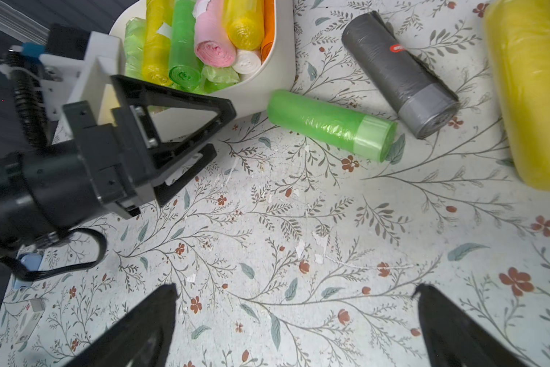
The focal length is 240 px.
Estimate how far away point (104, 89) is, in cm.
20.7
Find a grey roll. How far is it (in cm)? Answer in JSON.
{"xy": [422, 99], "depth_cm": 22.5}
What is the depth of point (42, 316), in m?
0.429
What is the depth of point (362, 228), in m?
0.252
